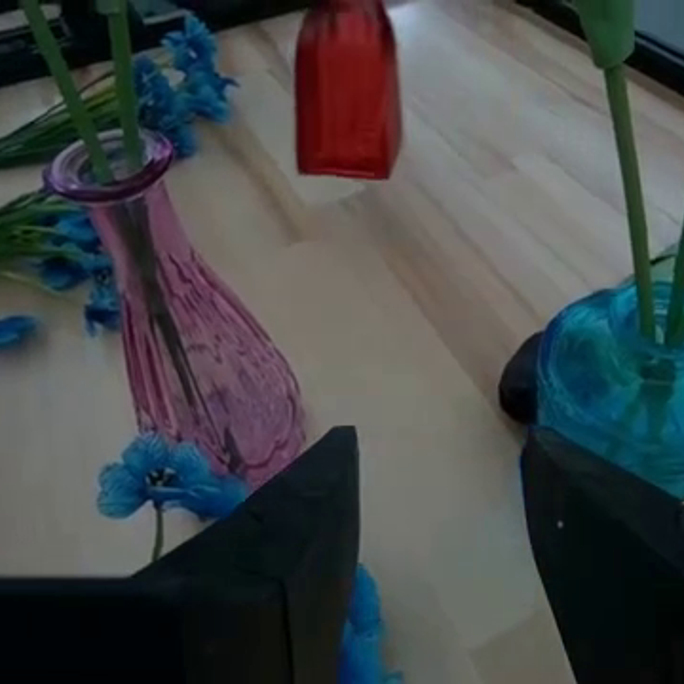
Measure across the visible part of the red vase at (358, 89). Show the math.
Actual span: about 5.2 cm
Edges: (295, 89), (398, 89)
Apparent span = 398 - 295 = 103 px
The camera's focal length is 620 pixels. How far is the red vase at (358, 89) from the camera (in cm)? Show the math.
Distance from the camera = focal length * actual span / apparent span = 620 * 5.2 / 103 = 31.3 cm
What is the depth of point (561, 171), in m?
0.397
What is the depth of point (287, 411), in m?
0.253
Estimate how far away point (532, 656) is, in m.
0.213
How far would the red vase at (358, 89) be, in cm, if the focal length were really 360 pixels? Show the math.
Distance from the camera = focal length * actual span / apparent span = 360 * 5.2 / 103 = 18.2 cm
